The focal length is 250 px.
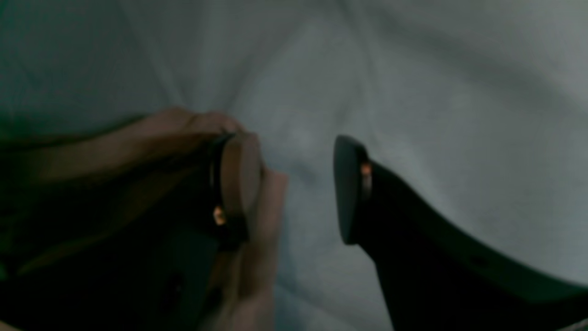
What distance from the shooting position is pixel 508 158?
177 millimetres

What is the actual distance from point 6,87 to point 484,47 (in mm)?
379

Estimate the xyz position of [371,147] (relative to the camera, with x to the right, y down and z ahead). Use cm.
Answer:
(5.6, -1.3, 18.2)

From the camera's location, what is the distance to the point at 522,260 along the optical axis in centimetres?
17.5

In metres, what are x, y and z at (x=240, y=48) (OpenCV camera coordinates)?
(-0.041, -0.089, 0.191)

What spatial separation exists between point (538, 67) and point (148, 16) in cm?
29.5

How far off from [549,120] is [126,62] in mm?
321

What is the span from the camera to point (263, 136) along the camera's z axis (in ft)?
0.61

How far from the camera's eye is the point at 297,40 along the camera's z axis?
0.19 metres

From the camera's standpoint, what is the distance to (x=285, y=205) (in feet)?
0.61

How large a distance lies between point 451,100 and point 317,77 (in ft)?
0.32

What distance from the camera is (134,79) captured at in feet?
0.65

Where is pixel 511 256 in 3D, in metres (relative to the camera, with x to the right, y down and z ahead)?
(0.153, 0.064, 0.175)

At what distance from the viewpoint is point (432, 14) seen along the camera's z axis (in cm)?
18.3

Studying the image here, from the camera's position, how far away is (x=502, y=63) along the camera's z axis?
0.589 feet

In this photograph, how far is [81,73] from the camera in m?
0.20

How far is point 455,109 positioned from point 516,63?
0.06 meters

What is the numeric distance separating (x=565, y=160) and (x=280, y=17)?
0.755 feet
